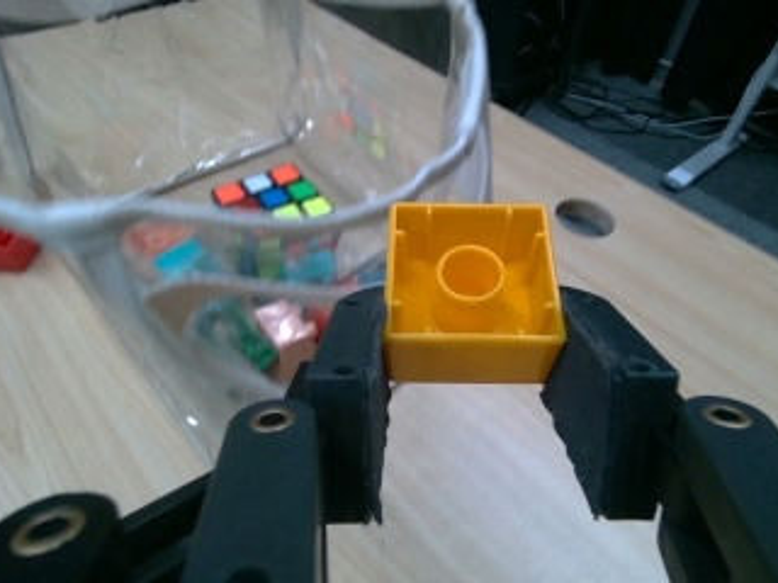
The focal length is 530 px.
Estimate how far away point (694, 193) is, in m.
1.664
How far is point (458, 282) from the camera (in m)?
0.107
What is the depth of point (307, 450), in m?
0.062
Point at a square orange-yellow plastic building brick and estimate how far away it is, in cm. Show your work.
Location: (448, 314)
Edges: (475, 205), (475, 382)
Size in the image = 382 − 205 = 177 px
Actual size ≈ 3.5 cm
Distance = focal length × actual size / size in the image = 530 × 3.5 / 177 = 10.5 cm
